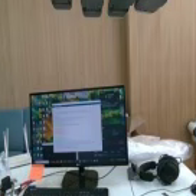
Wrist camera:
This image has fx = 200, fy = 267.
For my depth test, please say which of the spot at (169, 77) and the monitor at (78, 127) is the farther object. the spot at (169, 77)
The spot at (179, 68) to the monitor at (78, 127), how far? 200 centimetres
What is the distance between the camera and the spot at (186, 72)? 269 centimetres
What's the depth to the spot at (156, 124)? 267 centimetres
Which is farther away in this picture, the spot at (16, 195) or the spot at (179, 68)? the spot at (179, 68)
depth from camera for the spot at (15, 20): 261 centimetres
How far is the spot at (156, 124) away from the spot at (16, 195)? 203 centimetres
